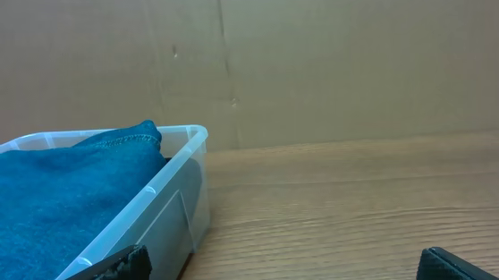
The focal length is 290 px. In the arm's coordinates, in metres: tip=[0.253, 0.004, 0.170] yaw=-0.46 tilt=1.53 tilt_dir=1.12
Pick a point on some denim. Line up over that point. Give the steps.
Denim: at (62, 192)
Going straight down, the gripper lands: below the picture
Gap right in the picture ~ -0.199 m
Gap up in the picture ~ 0.137 m
Picture right, in the arm's axes = (cos(yaw), sin(yaw)) = (cos(-0.46), sin(-0.46)) = (0.896, -0.444)
Picture up, in the arm's axes = (-sin(yaw), cos(yaw)) = (0.444, 0.896)
Move = gap right * picture right + gap up * picture up = -0.199 * (0.896, -0.444) + 0.137 * (0.444, 0.896) = (-0.117, 0.211) m
Goal = tip + move = (0.253, 0.004) + (-0.117, 0.211) = (0.136, 0.215) m
Distance to move = sqrt((-0.117)**2 + 0.211**2) = 0.241 m
Lined up before moving (within 0.02 m)? 0.241 >= 0.02, so no
